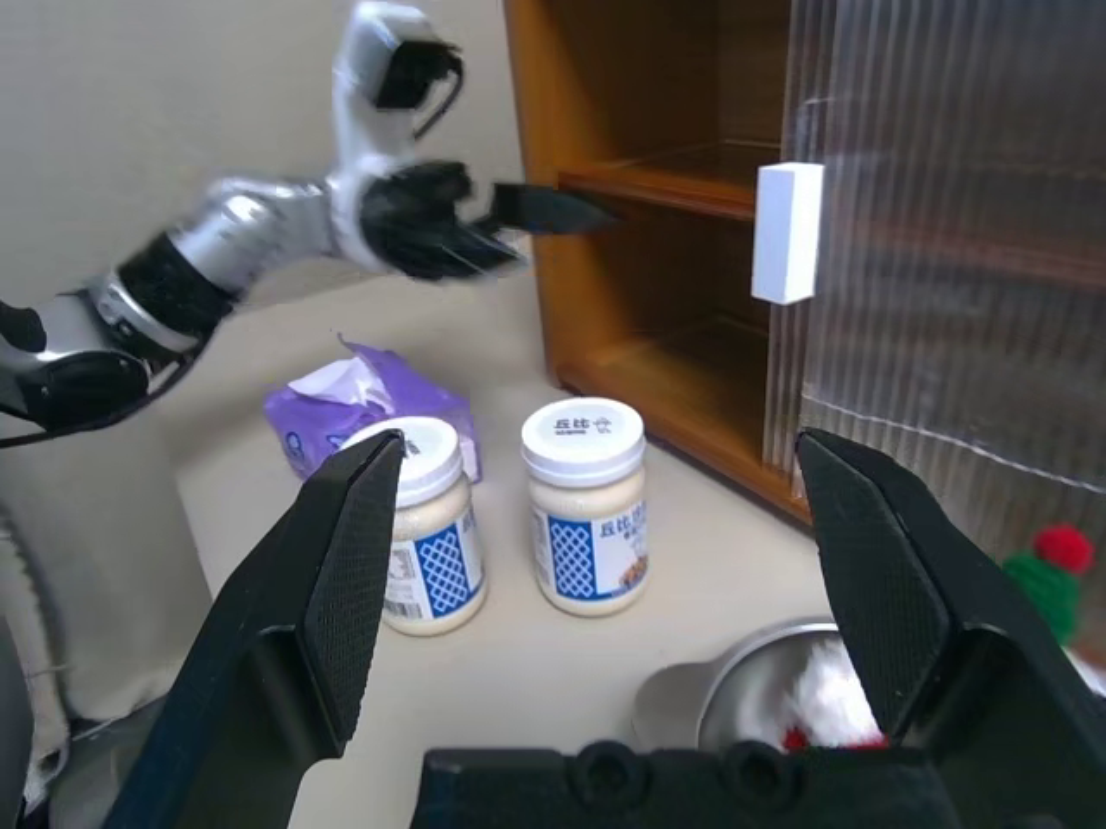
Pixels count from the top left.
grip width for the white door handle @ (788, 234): 1 in
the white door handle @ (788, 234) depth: 11 in
